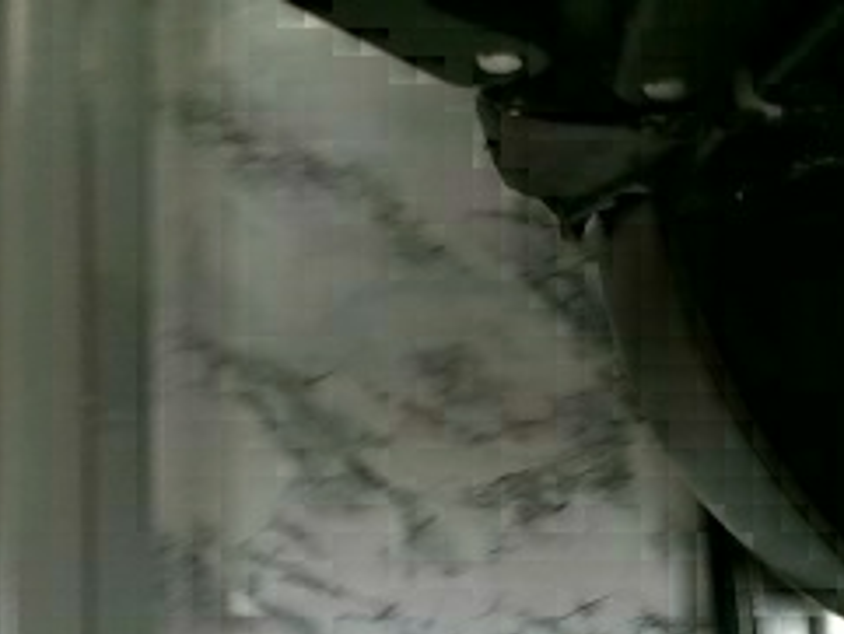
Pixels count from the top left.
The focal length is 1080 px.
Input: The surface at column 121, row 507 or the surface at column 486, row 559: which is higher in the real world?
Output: the surface at column 121, row 507
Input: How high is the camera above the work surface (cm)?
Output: 26.1 cm
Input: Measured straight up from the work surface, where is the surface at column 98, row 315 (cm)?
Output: 7.5 cm
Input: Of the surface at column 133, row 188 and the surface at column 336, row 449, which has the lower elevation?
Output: the surface at column 336, row 449
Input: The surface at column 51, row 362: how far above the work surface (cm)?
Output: 7.7 cm
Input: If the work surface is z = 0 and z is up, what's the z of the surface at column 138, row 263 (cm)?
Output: 7.0 cm
